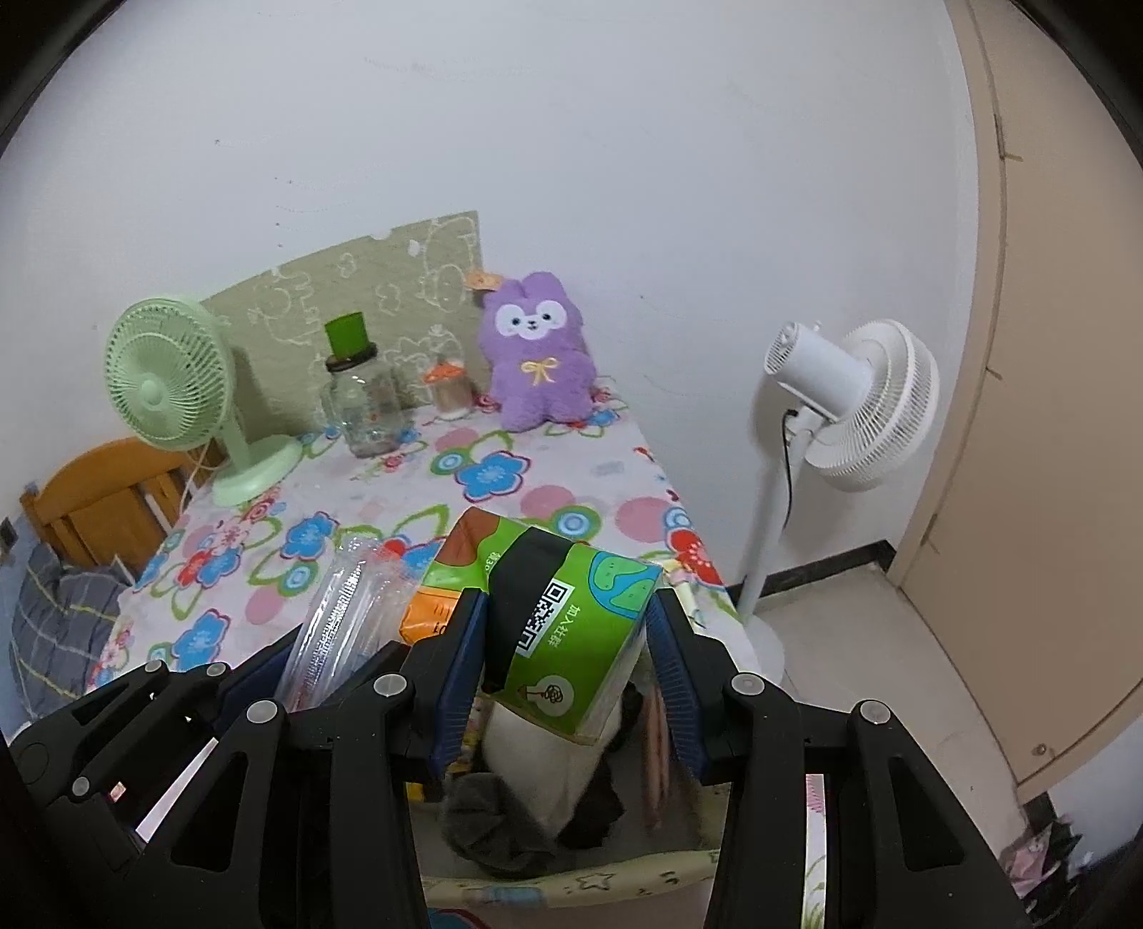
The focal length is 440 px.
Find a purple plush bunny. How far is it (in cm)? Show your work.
Location: (529, 340)
Endpoints: (489, 361), (582, 341)
Size in pixels = √((582 - 489)² + (361 - 341)²) = 95 px
Physical size ≈ 12.3 cm
Distance = focal length × physical size / size in pixels = 440 × 12.3 / 95 = 57.0 cm
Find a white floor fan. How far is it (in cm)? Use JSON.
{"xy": [866, 391], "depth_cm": 52.7}
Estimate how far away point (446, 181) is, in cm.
48.1
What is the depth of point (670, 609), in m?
0.105
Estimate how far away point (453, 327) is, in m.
0.610
